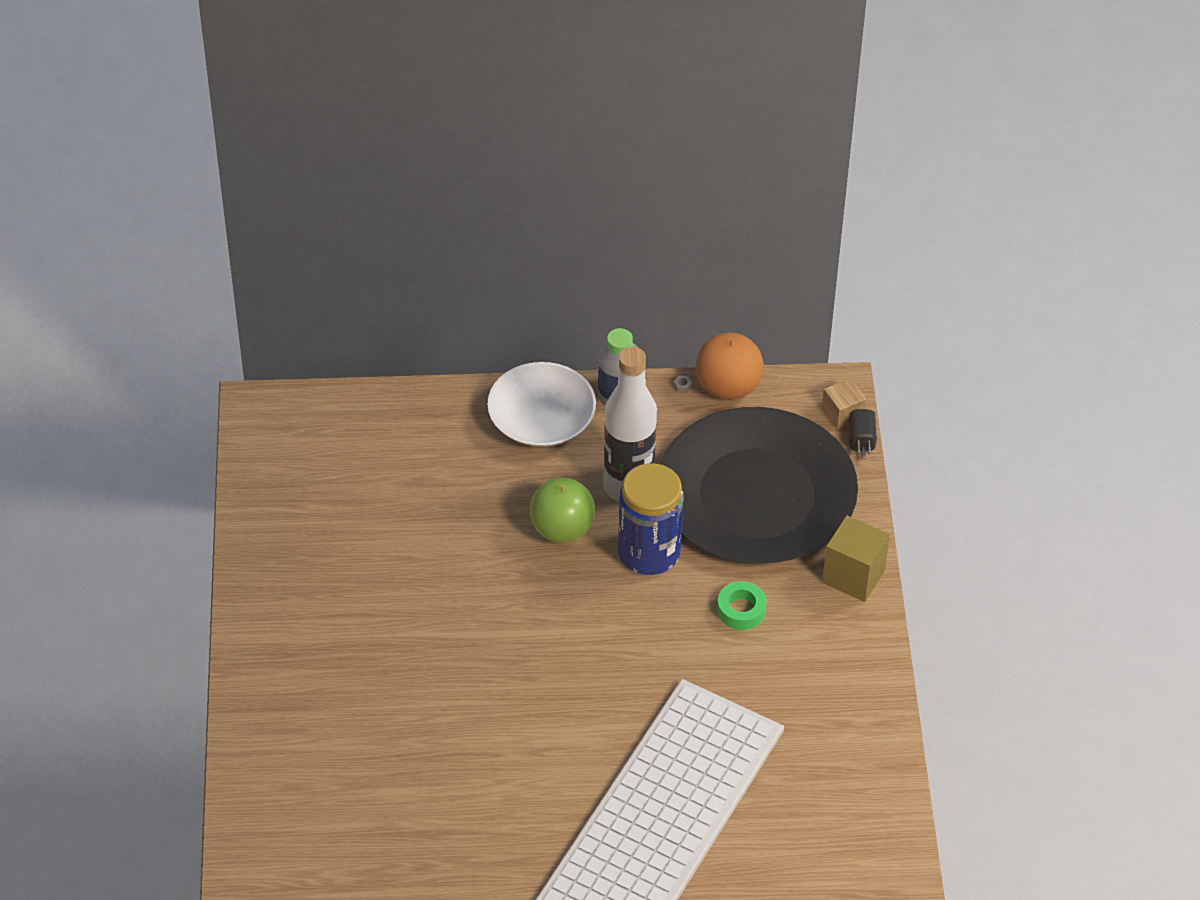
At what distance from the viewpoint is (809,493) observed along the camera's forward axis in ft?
11.999

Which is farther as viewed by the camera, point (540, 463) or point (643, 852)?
point (540, 463)

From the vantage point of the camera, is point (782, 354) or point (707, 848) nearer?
point (707, 848)

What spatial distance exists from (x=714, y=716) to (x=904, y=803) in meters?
0.232

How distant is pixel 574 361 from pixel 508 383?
57.8 centimetres

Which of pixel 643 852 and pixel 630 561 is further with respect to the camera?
pixel 630 561

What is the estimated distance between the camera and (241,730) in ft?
11.287

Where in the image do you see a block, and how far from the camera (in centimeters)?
(855, 558), 351.3 centimeters

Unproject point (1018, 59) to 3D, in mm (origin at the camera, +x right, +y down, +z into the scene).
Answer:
(703, -656, 5174)

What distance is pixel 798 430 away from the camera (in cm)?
370.3

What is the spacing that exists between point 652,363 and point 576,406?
60.2 cm

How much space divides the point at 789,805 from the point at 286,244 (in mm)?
1156

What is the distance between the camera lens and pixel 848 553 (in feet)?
11.541

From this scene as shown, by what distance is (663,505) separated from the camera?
137.27 inches

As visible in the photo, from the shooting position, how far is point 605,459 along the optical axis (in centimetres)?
361.8

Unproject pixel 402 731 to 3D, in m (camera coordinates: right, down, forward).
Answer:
(-0.221, 0.315, 3.442)

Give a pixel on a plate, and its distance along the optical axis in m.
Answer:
(761, 484), 3.665 m

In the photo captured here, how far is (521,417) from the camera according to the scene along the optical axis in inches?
146.70

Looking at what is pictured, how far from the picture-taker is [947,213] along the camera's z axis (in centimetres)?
494.7
